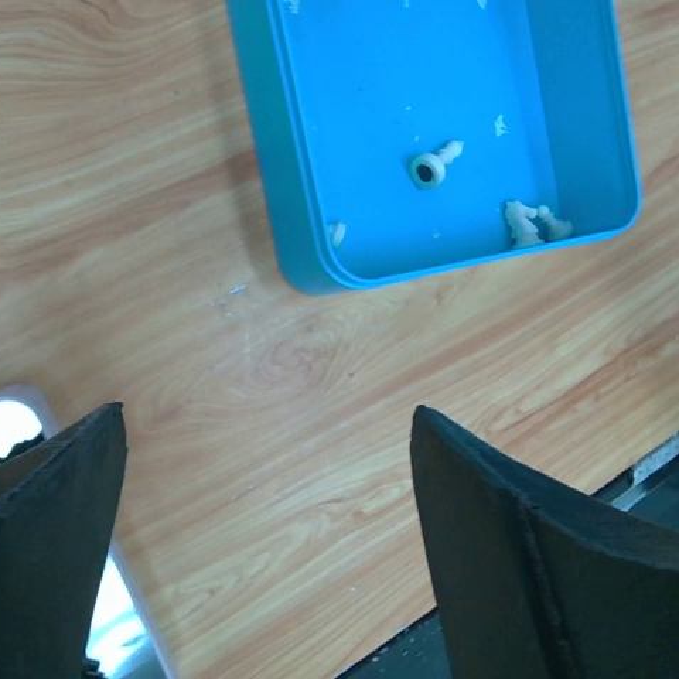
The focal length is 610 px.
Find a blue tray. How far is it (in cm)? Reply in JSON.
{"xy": [384, 78], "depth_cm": 33.1}
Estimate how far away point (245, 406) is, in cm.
31.2
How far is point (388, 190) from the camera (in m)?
0.33
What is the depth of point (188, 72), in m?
0.30
